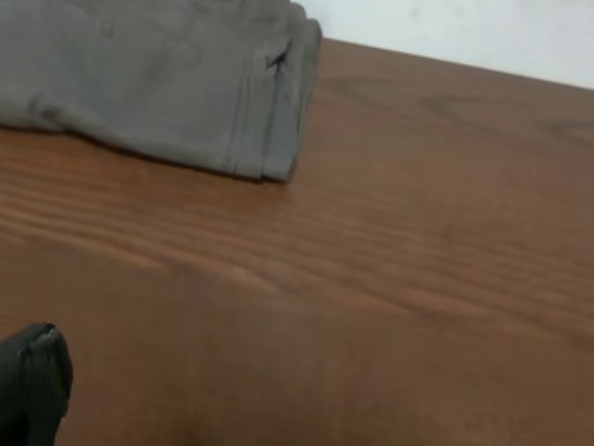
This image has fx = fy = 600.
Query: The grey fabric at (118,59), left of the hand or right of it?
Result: From the hand's current position, the grey fabric is to the left.
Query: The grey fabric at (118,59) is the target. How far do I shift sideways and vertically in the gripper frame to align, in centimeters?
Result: The alignment correction needed for the grey fabric at (118,59) in the end effector's frame is 17.1 cm to the left and 6.4 cm down.
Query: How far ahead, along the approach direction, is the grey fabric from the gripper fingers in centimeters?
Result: For the fingertips to be even with the grey fabric, the arm must advance 34.3 cm.
